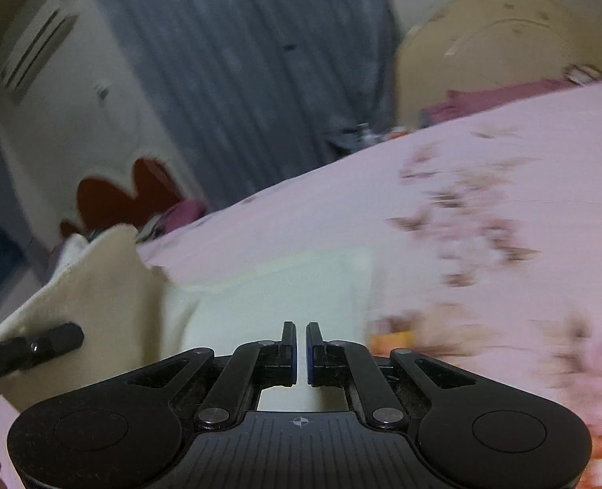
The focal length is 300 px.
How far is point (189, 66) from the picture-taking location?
1276 mm

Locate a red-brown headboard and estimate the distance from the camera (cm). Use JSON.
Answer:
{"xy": [118, 198], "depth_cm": 176.1}

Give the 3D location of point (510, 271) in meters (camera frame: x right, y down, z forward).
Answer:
(0.173, 0.020, 0.199)

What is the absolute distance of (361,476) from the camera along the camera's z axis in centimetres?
3.9

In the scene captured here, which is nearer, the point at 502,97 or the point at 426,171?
the point at 426,171

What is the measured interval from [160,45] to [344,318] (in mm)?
1671

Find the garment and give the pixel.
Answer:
(94, 285)

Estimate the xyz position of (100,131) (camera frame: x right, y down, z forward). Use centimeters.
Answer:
(-133.1, -76.9, 154.4)

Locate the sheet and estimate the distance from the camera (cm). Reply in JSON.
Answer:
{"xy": [420, 206], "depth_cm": 32.2}

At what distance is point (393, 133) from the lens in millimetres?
1344

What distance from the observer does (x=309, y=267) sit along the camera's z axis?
318mm

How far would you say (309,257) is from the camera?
0.334m

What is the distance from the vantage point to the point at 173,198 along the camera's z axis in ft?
5.734

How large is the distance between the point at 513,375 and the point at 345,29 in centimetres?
153.2

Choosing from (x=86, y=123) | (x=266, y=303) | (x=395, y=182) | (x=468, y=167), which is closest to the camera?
(x=266, y=303)

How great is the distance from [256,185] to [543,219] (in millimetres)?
1563

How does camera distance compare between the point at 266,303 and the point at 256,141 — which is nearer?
the point at 266,303

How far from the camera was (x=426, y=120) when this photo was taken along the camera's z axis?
1335 millimetres

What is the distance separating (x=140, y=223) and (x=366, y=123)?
1.574 meters

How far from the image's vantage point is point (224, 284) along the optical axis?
358 millimetres
